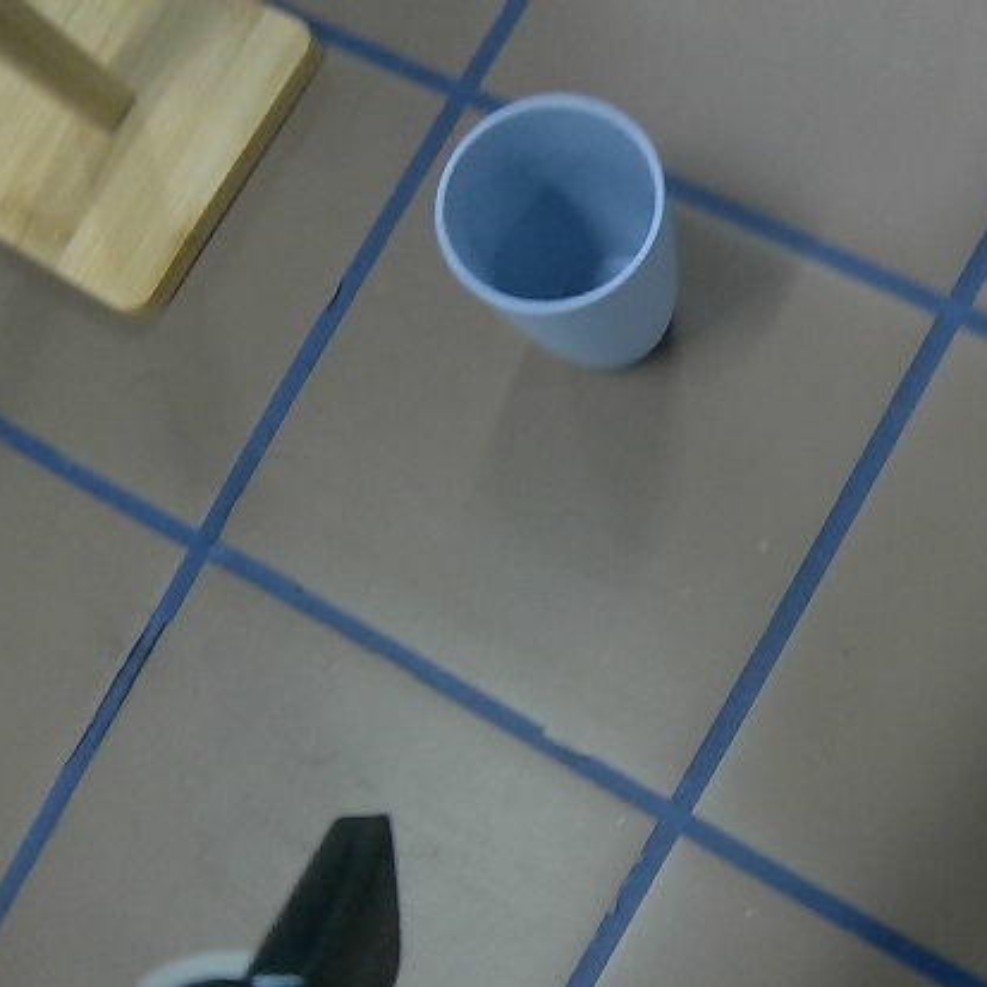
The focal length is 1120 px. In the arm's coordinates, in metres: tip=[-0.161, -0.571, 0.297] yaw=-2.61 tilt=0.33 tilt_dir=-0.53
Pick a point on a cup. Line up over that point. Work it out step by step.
Cup: at (558, 233)
Where the gripper would land: (815, 721)
Gap right in the picture ≈ -0.098 m
Gap up in the picture ≈ 0.198 m
Picture right, in the arm's axes = (cos(yaw), sin(yaw)) = (cos(-2.61), sin(-2.61)) = (-0.862, -0.507)
Picture up, in the arm's axes = (-sin(yaw), cos(yaw)) = (0.507, -0.862)
Move = gap right * picture right + gap up * picture up = -0.098 * (-0.862, -0.507) + 0.198 * (0.507, -0.862) = (0.185, -0.121) m
Target = tip + move = (-0.161, -0.571) + (0.185, -0.121) = (0.024, -0.692) m
Distance to move = sqrt(0.185^2 + (-0.121)^2) = 0.221 m
Lined up to begin with (within 0.02 m)? 0.221 >= 0.02, so no
